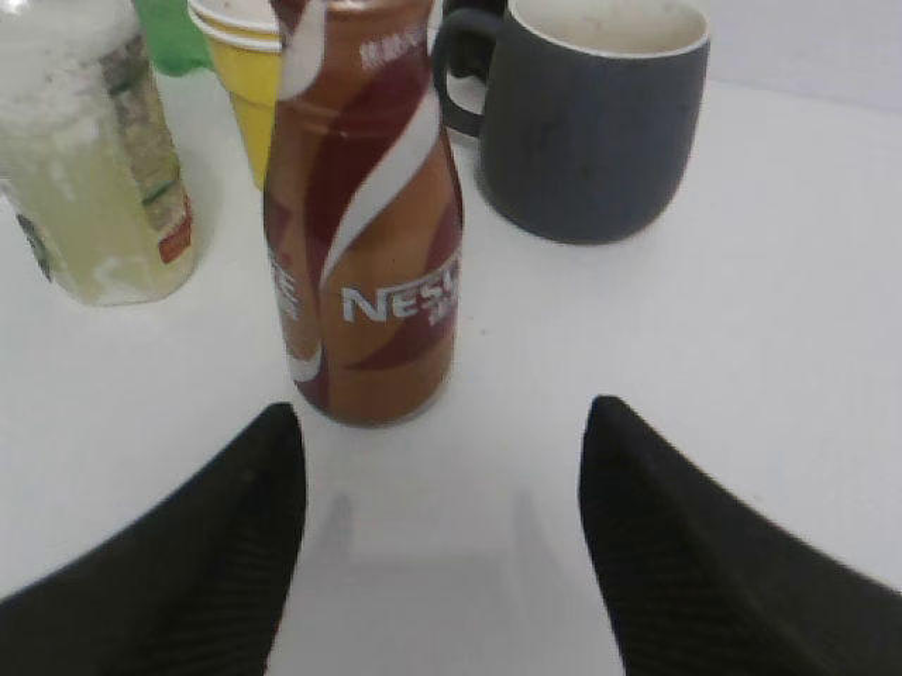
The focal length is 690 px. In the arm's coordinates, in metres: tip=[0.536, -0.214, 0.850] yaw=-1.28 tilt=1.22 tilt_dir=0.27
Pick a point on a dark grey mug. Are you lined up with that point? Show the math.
Dark grey mug: pixel (592, 120)
Going straight down, the gripper lands at: (425, 643)
Error right in the picture ~ 0.056 m
Error up in the picture ~ 0.159 m
Picture right, in the arm's axes = (cos(yaw), sin(yaw)) = (cos(-1.28), sin(-1.28)) = (0.287, -0.958)
Picture up, in the arm's axes = (-sin(yaw), cos(yaw)) = (0.958, 0.287)
Move = error right * picture right + error up * picture up = 0.056 * (0.287, -0.958) + 0.159 * (0.958, 0.287) = (0.168, -0.008) m
Target = tip + move = (0.536, -0.214) + (0.168, -0.008) = (0.704, -0.222) m
Distance to move = sqrt(0.168**2 + (-0.008)**2) = 0.168 m
Lined up (within 0.02 m)? 0.168 >= 0.02, so no
